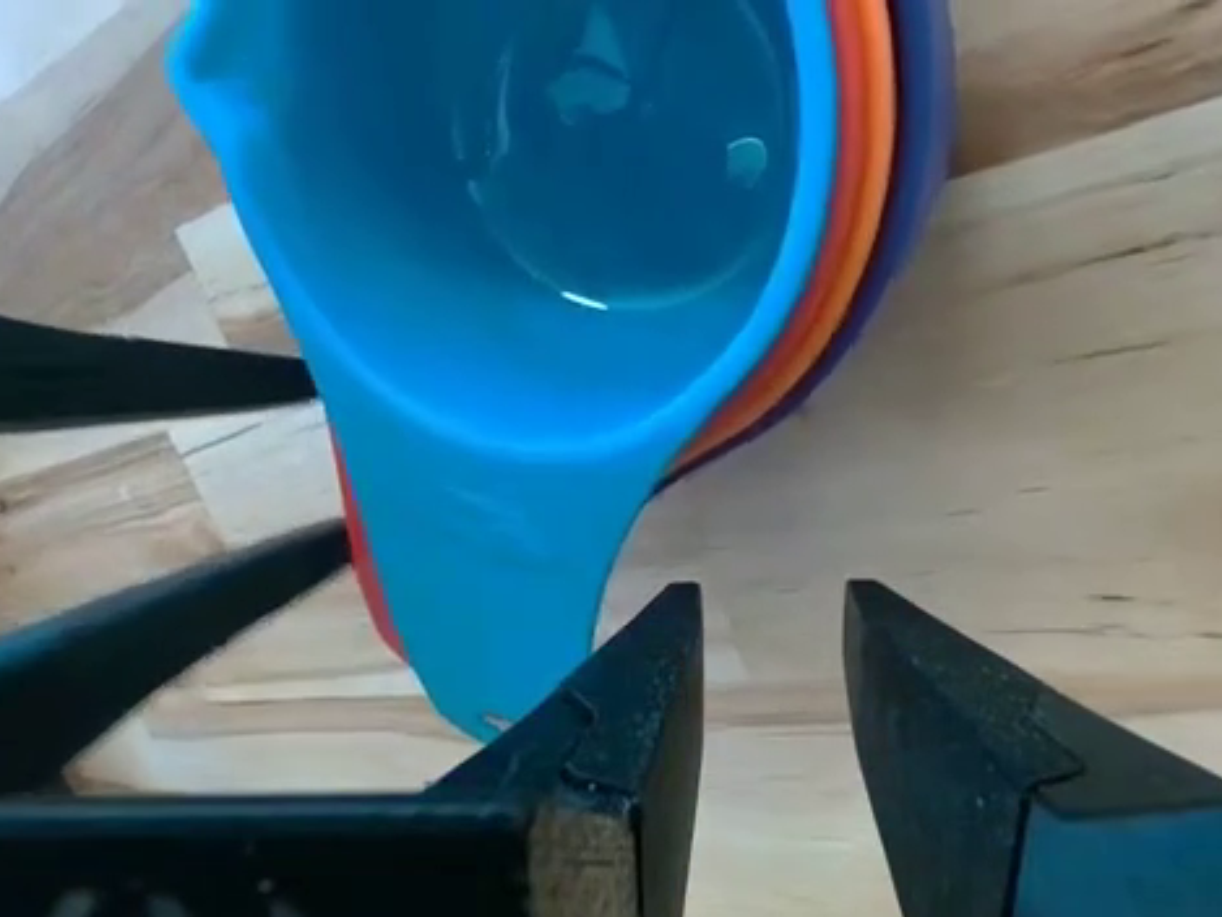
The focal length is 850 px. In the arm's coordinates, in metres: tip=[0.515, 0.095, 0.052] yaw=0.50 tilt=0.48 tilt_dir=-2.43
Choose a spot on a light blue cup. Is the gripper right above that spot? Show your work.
Light blue cup: pixel (525, 170)
Spot straight below the gripper: (890, 463)
Error right in the picture ≈ -0.056 m
Error up in the picture ≈ 0.049 m
Picture right, in the arm's axes = (cos(yaw), sin(yaw)) = (cos(0.50), sin(0.50)) = (0.878, 0.479)
Picture up, in the arm's axes = (-sin(yaw), cos(yaw)) = (-0.479, 0.878)
Move = error right * picture right + error up * picture up = -0.056 * (0.878, 0.479) + 0.049 * (-0.479, 0.878) = (-0.073, 0.016) m
New position = tip + move = (0.515, 0.095) + (-0.073, 0.016) = (0.442, 0.111) m
Length of the move = sqrt((-0.073)^2 + 0.016^2) = 0.075 m
Lined up (within 0.02 m)? 0.075 >= 0.02, so no
